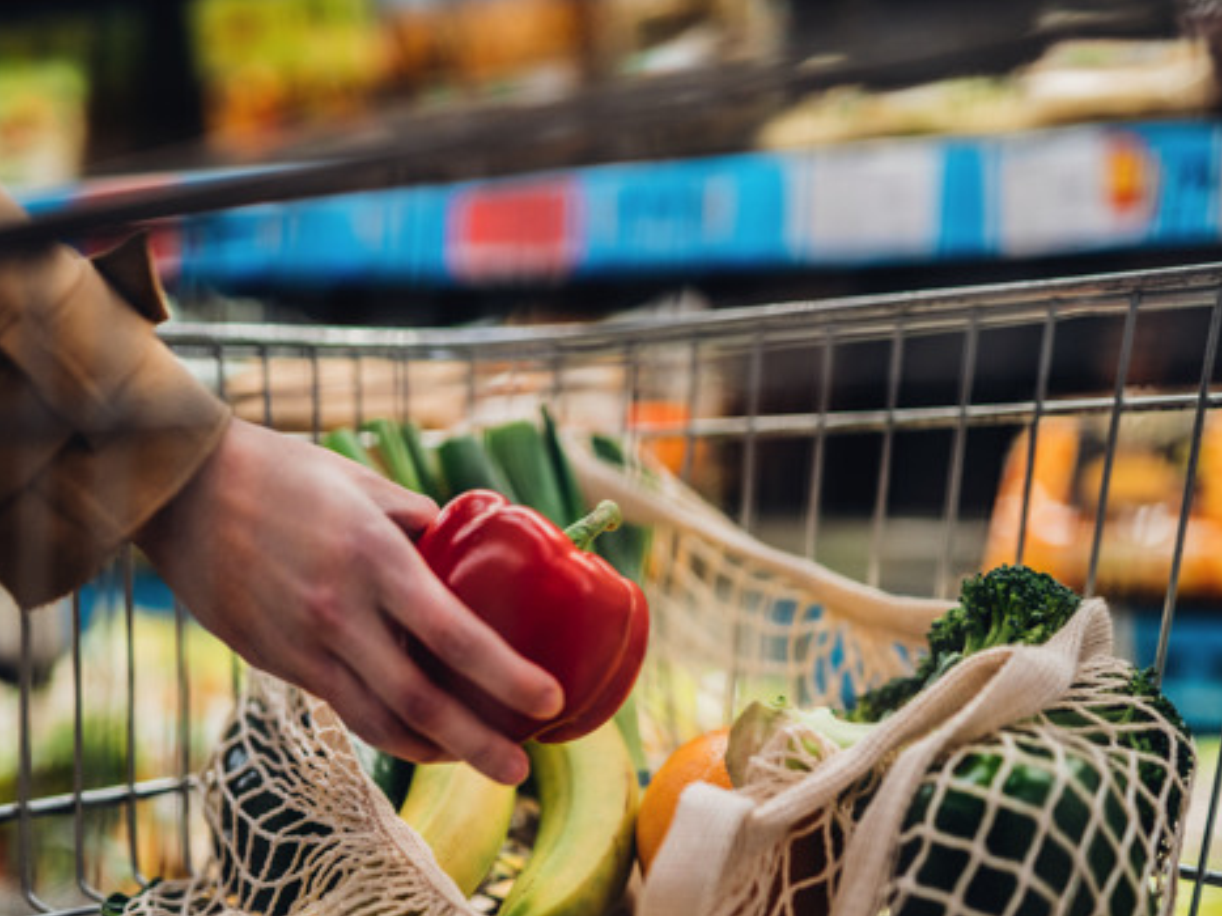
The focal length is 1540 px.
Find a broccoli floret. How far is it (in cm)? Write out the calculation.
Location: (979, 629)
Edges: (849, 715), (1055, 579)
Span in pixels = √((1055 − 849)² + (715 − 579)²) = 247 px
Real span ≈ 8.7 cm
Depth = focal length × real span ÷ span in pixels = 1540 × 8.7 ÷ 247 = 54.2 cm
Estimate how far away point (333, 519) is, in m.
0.436
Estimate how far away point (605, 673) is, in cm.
53.2
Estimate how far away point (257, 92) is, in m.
1.118
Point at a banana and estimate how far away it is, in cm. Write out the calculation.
Location: (459, 820)
Edges: (433, 765), (485, 878)
Span in pixels = √((485 − 433)² + (878 − 765)²) = 124 px
Real span ≈ 4.7 cm
Depth = focal length × real span ÷ span in pixels = 1540 × 4.7 ÷ 124 = 58.4 cm
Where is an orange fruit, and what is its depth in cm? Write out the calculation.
Location: (673, 783)
Edges: (637, 851), (723, 728)
Span in pixels = √((723 − 637)² + (851 − 728)²) = 150 px
Real span ≈ 5.6 cm
Depth = focal length × real span ÷ span in pixels = 1540 × 5.6 ÷ 150 = 57.5 cm
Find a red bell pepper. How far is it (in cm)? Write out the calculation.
Location: (540, 608)
Edges: (464, 493), (611, 715)
Span in pixels = √((611 − 464)² + (715 − 493)²) = 266 px
Real span ≈ 9.1 cm
Depth = focal length × real span ÷ span in pixels = 1540 × 9.1 ÷ 266 = 52.7 cm
